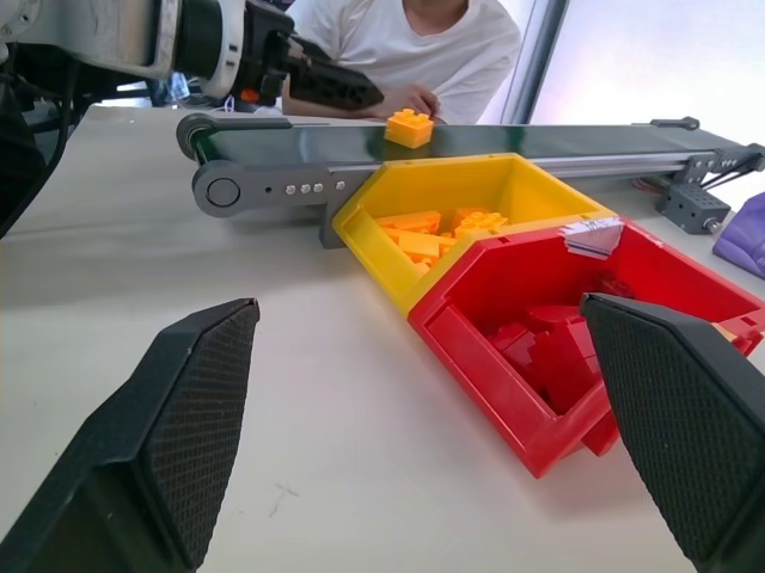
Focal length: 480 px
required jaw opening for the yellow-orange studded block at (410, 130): 4 centimetres
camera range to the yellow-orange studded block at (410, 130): 41 centimetres
